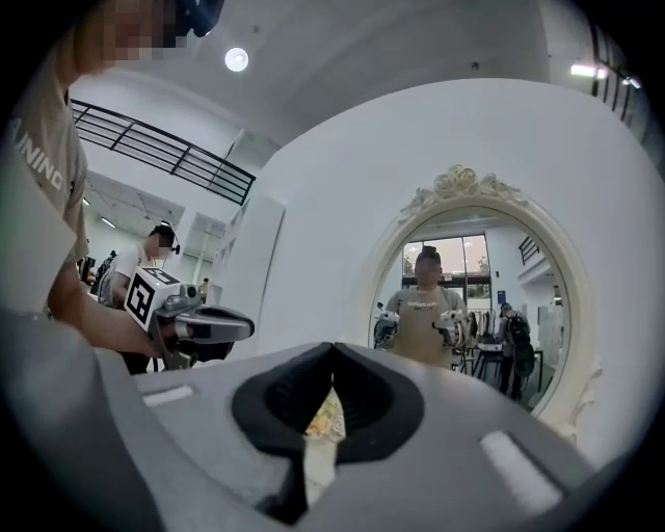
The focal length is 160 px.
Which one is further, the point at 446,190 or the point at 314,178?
the point at 314,178

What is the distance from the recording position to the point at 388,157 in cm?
55.6

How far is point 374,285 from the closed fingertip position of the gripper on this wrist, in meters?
0.33

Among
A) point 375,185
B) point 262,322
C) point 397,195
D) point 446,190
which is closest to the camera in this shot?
point 446,190

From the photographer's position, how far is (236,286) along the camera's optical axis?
0.86 meters

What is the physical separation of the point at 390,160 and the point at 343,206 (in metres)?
0.27

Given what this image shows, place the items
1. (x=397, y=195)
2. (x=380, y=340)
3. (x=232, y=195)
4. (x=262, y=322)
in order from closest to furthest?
1. (x=380, y=340)
2. (x=397, y=195)
3. (x=262, y=322)
4. (x=232, y=195)

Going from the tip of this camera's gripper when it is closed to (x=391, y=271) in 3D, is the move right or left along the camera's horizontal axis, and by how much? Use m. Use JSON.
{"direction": "right", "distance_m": 0.168}

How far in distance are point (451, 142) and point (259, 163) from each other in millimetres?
4654

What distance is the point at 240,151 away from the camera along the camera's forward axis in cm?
324.7

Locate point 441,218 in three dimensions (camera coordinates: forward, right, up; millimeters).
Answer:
(349, 276, 118)

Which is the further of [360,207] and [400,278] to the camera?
[360,207]

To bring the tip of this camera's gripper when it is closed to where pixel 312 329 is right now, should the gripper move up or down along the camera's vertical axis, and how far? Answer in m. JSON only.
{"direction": "down", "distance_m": 0.194}

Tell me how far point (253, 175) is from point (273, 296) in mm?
3918

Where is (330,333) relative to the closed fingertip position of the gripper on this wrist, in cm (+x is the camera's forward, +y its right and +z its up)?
(39.6, -0.1, -17.6)

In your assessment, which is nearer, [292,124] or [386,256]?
[386,256]

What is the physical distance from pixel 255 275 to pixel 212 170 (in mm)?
3416

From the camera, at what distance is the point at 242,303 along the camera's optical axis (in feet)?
2.87

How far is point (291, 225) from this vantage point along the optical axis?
0.98 m

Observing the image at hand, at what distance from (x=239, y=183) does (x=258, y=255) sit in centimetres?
327.5

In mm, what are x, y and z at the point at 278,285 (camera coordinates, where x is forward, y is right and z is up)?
(865, -308, -116)

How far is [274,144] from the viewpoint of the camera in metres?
3.70

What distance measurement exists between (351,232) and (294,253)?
38.7 centimetres

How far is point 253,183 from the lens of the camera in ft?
10.98

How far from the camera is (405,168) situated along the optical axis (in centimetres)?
47.9

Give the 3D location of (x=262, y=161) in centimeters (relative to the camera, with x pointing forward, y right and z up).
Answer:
(367.9, -195.5, 285.4)

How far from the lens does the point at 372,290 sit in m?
0.41
